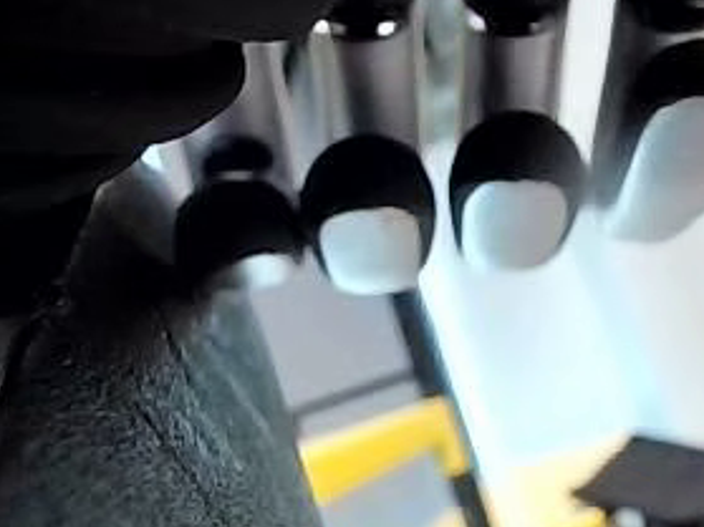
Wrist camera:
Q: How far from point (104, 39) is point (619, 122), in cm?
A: 7.3
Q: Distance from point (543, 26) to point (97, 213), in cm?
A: 6.5
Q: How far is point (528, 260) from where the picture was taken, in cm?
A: 11.8
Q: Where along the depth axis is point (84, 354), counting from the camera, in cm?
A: 9.4
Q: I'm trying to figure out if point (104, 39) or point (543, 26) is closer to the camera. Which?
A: point (104, 39)
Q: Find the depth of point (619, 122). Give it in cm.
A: 10.7
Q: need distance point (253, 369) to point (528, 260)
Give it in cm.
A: 4.5
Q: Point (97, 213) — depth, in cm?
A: 10.2
